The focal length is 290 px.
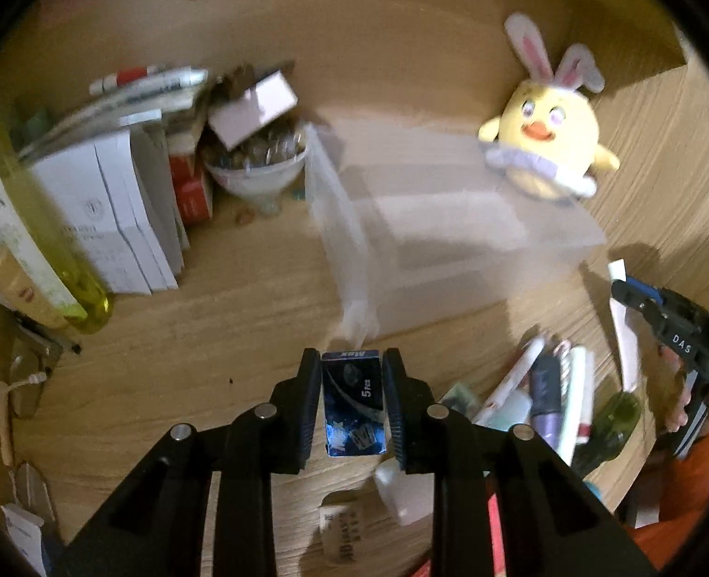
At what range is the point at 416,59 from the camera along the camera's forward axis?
255 millimetres

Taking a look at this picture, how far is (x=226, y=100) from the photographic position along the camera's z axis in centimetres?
17.9

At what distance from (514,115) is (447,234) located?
233 mm

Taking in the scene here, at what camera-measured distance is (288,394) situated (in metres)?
0.085

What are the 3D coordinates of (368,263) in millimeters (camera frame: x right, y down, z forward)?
(7, -12, 131)

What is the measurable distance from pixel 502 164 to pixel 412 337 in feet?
0.843

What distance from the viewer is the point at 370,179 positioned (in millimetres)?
268

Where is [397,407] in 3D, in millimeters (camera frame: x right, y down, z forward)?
(13, 36, 81)

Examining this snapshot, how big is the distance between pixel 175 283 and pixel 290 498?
6.82 inches

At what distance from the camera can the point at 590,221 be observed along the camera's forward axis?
21.0 centimetres

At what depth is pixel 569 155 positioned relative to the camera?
0.256 meters

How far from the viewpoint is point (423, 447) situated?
0.066 metres

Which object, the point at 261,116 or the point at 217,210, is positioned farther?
the point at 217,210

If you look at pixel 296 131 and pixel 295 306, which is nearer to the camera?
pixel 295 306

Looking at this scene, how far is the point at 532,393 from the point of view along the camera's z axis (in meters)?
0.167

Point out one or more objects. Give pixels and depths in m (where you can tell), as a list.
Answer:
- small dark blue box (353, 401): 0.108 m
- yellow-green bottle (42, 245)
- clear plastic bin (427, 245)

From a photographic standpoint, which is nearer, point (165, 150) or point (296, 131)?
point (165, 150)

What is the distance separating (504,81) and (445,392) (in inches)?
17.13
